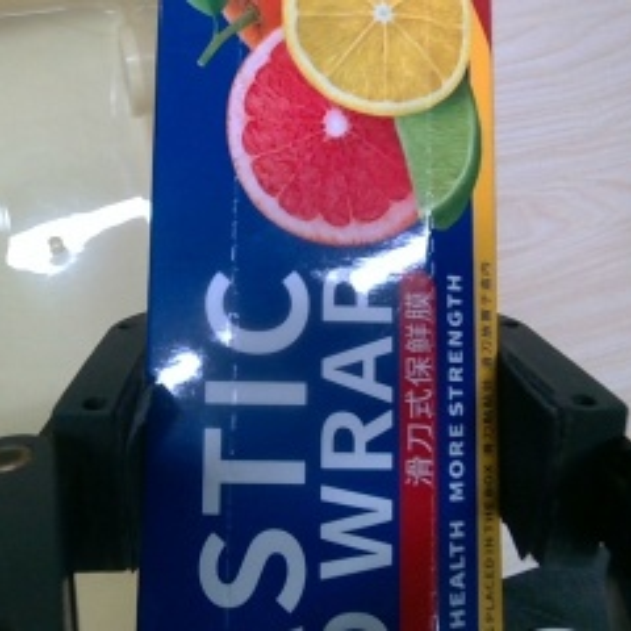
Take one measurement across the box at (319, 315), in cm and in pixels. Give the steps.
Actual size: about 5.1 cm
Endpoints: (151, 315), (495, 315)
Apparent size = 495 - 151 = 344 px
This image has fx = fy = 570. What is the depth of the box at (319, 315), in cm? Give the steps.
Distance from the camera = focal length * actual size / apparent size = 570 * 5.1 / 344 = 8.5 cm
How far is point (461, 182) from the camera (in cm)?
8.5
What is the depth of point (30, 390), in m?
0.35
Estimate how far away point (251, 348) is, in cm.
8.3
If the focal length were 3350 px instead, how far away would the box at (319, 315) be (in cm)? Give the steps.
Distance from the camera = focal length * actual size / apparent size = 3350 * 5.1 / 344 = 49.7 cm
